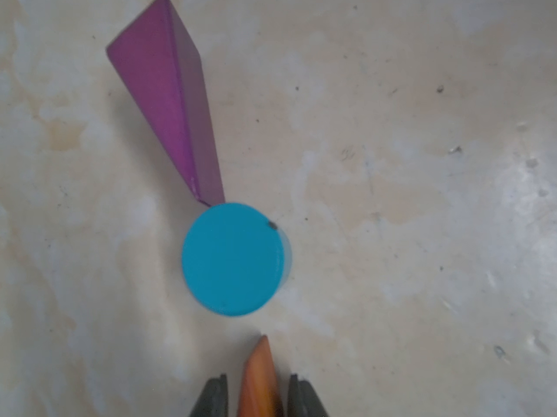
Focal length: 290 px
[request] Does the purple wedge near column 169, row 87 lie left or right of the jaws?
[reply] Going by the photo, left.
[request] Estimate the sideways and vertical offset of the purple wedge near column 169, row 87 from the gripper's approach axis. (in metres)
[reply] The alignment correction needed for the purple wedge near column 169, row 87 in the tool frame is 0.024 metres left and 0.083 metres up.
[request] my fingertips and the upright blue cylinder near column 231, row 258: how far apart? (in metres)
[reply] About 0.045 metres from the upright blue cylinder near column 231, row 258.
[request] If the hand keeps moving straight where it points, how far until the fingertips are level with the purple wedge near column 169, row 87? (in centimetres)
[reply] 3.3 centimetres in the pointing direction.
